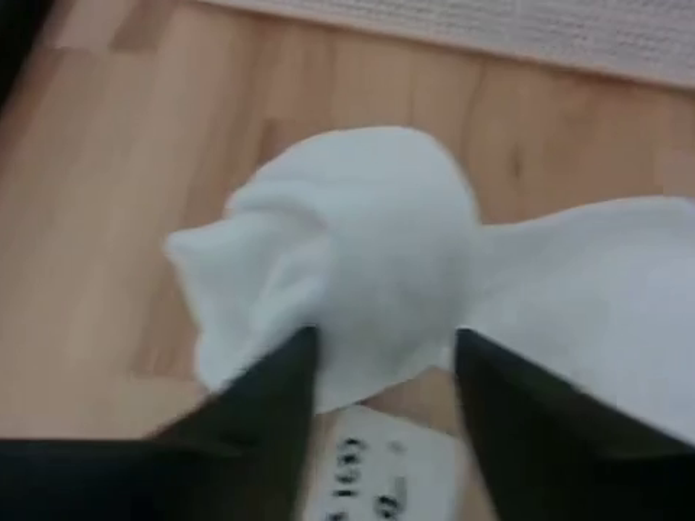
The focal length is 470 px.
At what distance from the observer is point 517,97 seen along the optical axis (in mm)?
168

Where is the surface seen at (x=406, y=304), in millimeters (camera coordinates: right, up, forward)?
(14, -11, 112)

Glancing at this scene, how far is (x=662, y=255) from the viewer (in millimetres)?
134

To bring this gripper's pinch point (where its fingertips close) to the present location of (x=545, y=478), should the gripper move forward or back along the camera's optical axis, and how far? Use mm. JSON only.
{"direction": "back", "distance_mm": 44}

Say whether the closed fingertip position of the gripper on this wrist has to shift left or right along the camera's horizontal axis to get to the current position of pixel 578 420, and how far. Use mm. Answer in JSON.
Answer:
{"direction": "right", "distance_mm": 22}

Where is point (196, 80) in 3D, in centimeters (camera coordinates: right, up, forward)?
(-5.6, 6.7, 17.3)

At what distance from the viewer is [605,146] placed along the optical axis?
160mm

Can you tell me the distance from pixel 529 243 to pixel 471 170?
0.036 meters

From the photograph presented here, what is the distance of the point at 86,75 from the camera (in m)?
0.173

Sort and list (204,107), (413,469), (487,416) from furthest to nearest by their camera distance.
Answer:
(204,107)
(413,469)
(487,416)

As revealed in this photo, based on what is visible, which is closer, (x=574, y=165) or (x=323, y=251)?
(x=323, y=251)

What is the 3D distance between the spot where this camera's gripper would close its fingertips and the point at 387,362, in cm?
1.1

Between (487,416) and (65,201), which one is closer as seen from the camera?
(487,416)

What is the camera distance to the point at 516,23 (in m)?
0.161

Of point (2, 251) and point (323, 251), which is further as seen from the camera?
point (2, 251)

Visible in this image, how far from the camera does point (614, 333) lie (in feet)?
0.413

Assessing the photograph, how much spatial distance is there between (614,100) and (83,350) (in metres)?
0.195

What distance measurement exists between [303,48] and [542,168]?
0.322 feet

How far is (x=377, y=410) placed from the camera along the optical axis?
0.410 feet

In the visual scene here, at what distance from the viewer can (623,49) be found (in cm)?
15.9

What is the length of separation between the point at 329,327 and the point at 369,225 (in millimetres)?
25

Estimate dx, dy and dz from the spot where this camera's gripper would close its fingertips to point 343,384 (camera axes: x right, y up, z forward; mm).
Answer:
(-10, -11, 8)

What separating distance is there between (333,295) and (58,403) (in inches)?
3.47

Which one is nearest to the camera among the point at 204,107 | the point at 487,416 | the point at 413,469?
the point at 487,416

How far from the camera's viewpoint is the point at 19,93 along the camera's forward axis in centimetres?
16.9

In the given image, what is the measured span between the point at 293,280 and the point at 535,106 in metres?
0.115

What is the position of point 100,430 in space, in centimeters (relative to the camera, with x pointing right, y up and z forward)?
(-6.8, -4.7, 12.6)
